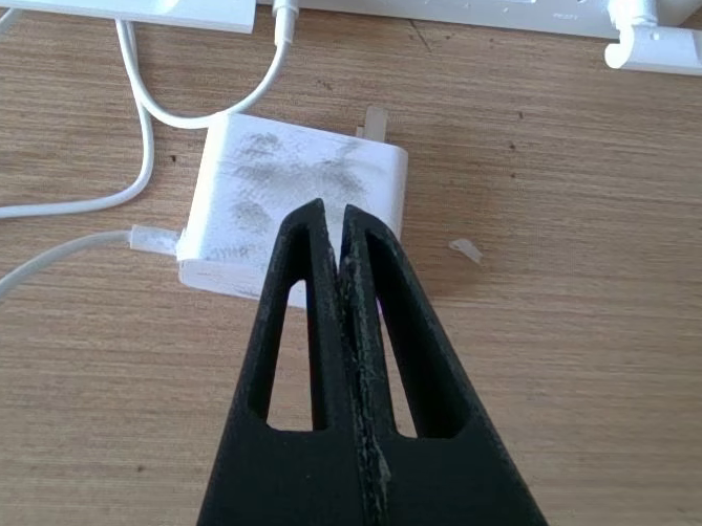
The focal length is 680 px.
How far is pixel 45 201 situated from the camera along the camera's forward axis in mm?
193

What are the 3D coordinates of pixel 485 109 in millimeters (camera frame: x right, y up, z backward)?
(45, 52, -240)

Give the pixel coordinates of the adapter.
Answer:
(289, 201)

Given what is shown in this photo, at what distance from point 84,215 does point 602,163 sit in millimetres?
174

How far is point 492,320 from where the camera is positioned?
218 millimetres

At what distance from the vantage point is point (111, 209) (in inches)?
7.78

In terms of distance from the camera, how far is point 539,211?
235 mm

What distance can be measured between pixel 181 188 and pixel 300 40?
0.067 meters

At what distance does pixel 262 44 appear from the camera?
0.225 metres

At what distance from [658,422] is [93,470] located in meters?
0.165

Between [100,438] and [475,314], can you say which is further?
[475,314]

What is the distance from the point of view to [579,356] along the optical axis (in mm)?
220

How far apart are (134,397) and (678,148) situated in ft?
0.674

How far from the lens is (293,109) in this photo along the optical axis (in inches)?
8.71

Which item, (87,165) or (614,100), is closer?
(87,165)

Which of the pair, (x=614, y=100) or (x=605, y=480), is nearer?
(x=605, y=480)

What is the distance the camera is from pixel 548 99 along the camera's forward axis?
0.815 ft

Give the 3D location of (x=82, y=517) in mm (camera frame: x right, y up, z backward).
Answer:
(-69, -66, -170)
